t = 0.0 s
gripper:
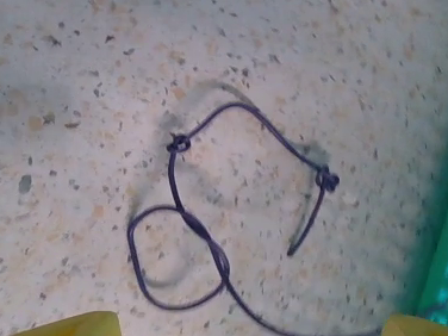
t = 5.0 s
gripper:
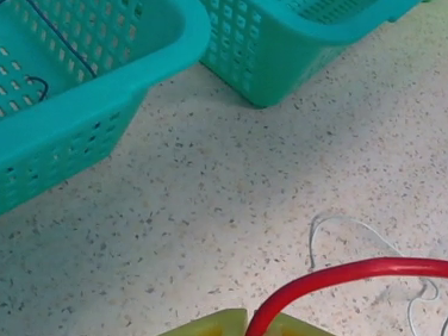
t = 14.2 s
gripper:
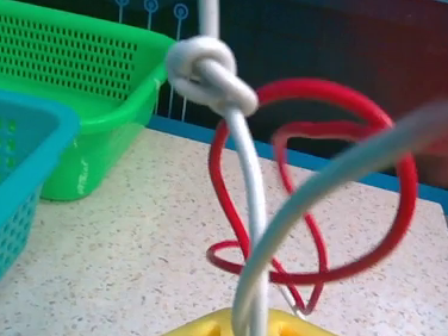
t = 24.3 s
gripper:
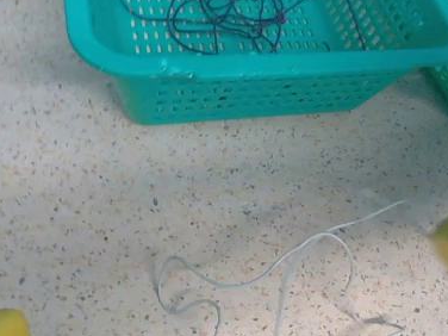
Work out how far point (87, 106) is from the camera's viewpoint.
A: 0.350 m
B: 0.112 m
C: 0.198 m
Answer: A: 0.350 m
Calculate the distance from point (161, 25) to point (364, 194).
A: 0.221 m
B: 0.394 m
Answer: A: 0.221 m
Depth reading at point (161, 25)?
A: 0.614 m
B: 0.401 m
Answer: B: 0.401 m
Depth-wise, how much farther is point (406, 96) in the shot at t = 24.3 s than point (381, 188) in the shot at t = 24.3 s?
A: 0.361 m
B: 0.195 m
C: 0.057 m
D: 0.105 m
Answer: C: 0.057 m
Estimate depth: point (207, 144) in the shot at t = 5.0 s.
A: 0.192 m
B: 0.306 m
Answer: B: 0.306 m
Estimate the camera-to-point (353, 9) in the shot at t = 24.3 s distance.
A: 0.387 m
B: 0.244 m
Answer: A: 0.387 m
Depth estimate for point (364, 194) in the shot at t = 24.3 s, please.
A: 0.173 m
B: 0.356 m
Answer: B: 0.356 m
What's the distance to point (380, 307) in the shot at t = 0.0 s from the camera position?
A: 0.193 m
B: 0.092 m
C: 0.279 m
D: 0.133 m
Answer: A: 0.193 m
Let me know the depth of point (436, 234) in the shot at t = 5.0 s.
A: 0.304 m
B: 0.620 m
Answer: A: 0.304 m
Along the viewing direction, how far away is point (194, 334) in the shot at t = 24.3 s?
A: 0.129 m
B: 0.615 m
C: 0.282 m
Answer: C: 0.282 m
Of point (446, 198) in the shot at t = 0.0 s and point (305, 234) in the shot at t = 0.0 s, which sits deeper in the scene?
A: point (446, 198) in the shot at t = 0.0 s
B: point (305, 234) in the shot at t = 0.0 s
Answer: A: point (446, 198) in the shot at t = 0.0 s
